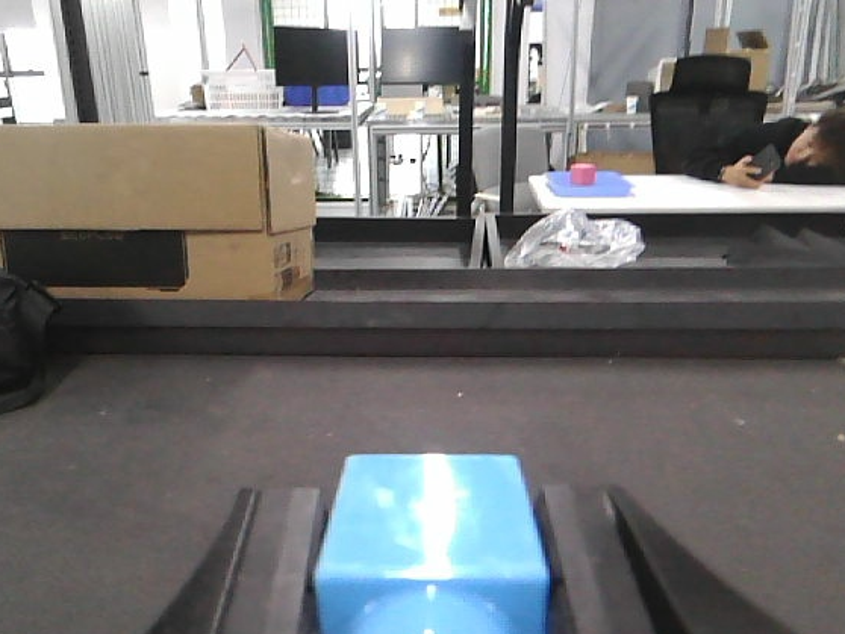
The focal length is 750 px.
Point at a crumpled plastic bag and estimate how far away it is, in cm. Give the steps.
Location: (577, 236)
Edge pixels: (520, 237), (643, 240)
Span in the image = √((643 - 520)² + (240 - 237)²) = 123 px
Actual span ≈ 26.2 cm
Depth = focal length × actual span / span in the image = 750 × 26.2 / 123 = 159.8 cm
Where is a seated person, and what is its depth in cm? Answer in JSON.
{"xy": [798, 149], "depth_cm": 226.2}
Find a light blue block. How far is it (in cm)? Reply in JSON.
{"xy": [430, 530], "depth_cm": 9.8}
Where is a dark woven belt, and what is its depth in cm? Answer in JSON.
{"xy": [442, 410], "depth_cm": 81.9}
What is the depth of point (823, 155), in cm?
222.2
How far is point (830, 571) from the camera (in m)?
0.567
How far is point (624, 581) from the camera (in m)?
0.089
